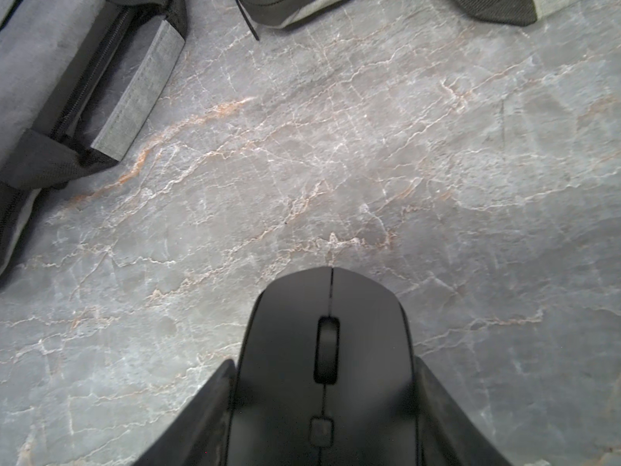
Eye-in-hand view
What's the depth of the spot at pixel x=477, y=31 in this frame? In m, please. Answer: About 0.161 m from the camera.
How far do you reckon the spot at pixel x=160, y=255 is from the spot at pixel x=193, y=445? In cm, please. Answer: 14.6 cm
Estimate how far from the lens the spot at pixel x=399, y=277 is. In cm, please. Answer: Estimated at 14.6 cm.
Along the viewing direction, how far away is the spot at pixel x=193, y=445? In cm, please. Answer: Roughly 6.5 cm.
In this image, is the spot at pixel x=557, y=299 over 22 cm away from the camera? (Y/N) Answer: N
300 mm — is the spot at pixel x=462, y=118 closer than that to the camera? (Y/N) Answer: Y
